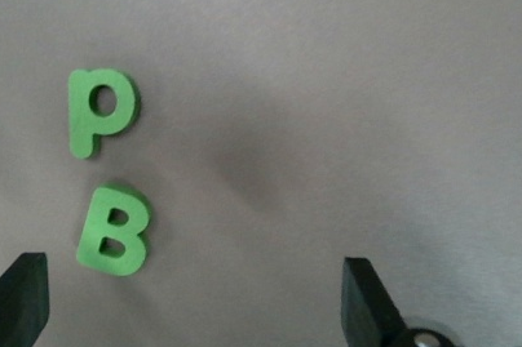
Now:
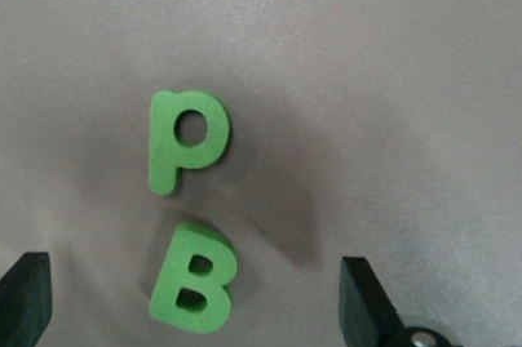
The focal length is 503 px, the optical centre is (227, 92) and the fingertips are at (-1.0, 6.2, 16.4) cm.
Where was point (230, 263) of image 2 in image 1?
[143, 215]
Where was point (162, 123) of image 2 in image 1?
[78, 96]
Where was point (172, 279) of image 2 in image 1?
[94, 229]
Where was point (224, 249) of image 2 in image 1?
[137, 203]
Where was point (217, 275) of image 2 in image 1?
[132, 225]
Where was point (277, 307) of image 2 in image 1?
[188, 252]
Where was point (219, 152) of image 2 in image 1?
[126, 121]
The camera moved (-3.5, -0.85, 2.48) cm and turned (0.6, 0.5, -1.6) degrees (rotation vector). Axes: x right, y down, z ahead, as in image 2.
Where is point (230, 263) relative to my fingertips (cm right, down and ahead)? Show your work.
Match in image 1: (143, 215)
Lens distortion: small
With the camera's turn undone = (143, 215) rotated by (-0.6, -0.5, 1.6) degrees = (135, 218)
Disparity in x = 135 − 230 = -95 px
Pixels from centre = 135 − 227 = -92 px
Depth = (focal length × move right − pixels from centre × move ahead) ÷ disparity = (503 × (-3.5) − (-92) × 2.48) ÷ (-95) = (-1760.5 − (-228.16)) ÷ (-95) = -1532.34 ÷ (-95) = 16.1 cm
Right of the camera = (x − centre x) × depth ÷ focal length = (230 − 227) × 16.1 ÷ 503 = 0.1 cm
Down from the camera = (y − centre y) × depth ÷ focal length = (263 − 92) × 16.1 ÷ 503 = 5.5 cm
Offset = (right, down, depth) − fingertips = (0.1, 5.5, 16.1) − (-1.0, 6.2, 16.4) = (1.1, -0.7, -0.3) cm
Would the fingertips close on that exact spot? yes
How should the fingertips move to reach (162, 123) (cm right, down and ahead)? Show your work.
Match in image 1: (78, 96)
Lens distortion: small
With the camera's turn undone = (78, 96) rotated by (-0.6, -0.5, 1.6) degrees = (73, 97)
Disparity in x = 73 − 162 = -89 px
Pixels from centre = 73 − 227 = -154 px
Depth = (focal length × move right − pixels from centre × move ahead) ÷ disparity = (503 × (-3.5) − (-154) × 2.48) ÷ (-89) = (-1760.5 − (-381.92)) ÷ (-89) = -1378.58 ÷ (-89) = 15.5 cm
Right of the camera = (x − centre x) × depth ÷ focal length = (162 − 227) × 15.5 ÷ 503 = -2.0 cm
Down from the camera = (y − centre y) × depth ÷ focal length = (123 − 92) × 15.5 ÷ 503 = 1.0 cm
Offset = (right, down, depth) − fingertips = (-2.0, 1.0, 15.5) − (-1.0, 6.2, 16.4) = (-1.0, -5.2, -0.9) cm
Would the fingertips close on that exact spot? no
